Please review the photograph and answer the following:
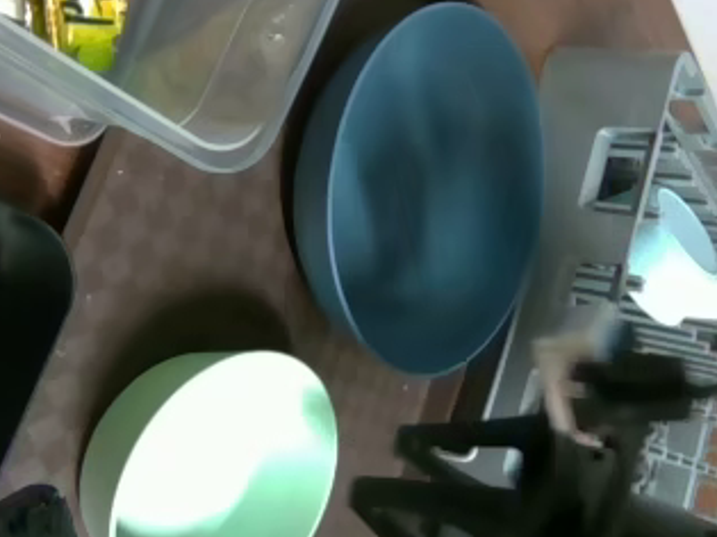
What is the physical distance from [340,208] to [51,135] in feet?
0.526

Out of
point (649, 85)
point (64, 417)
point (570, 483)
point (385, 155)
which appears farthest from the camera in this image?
point (649, 85)

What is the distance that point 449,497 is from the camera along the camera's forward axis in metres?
0.282

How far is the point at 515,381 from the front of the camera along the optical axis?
19.20 inches

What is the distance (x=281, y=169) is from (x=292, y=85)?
0.450 feet

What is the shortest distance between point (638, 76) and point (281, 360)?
1.122ft

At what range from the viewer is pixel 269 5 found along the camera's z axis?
251 millimetres

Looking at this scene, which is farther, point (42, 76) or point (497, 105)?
point (497, 105)

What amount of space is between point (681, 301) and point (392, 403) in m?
0.258

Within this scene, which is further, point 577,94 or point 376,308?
point 577,94

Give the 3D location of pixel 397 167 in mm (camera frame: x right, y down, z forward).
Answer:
(23, -59, 431)

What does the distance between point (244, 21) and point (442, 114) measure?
0.212 metres

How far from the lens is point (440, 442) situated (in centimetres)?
33.5

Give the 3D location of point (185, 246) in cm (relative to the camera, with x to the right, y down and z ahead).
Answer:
(-7.6, -1.0, 33.4)

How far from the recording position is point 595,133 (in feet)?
1.678

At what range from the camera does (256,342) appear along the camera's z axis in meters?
0.373

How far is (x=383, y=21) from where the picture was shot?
41.0cm

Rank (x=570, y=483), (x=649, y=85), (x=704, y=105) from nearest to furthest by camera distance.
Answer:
(x=570, y=483) < (x=649, y=85) < (x=704, y=105)

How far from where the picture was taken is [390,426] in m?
0.469

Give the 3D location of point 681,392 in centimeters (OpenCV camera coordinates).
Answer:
(11.0, 4.2, 24.5)

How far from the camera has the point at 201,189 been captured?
0.336 meters

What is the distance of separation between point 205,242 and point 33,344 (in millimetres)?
100

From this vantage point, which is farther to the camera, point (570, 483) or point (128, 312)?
point (128, 312)
